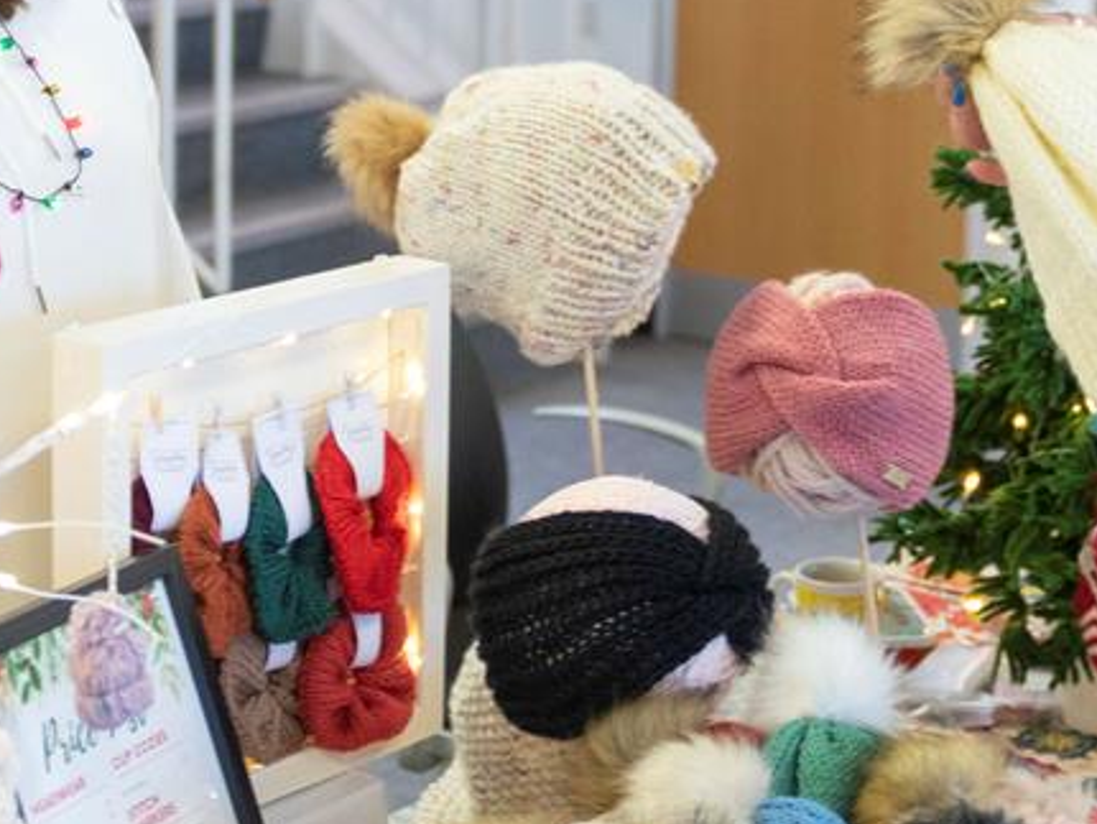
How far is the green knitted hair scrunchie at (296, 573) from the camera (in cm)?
160.7
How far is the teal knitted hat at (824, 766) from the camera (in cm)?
150.9
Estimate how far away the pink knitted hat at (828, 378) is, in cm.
189.0
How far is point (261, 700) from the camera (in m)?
1.623
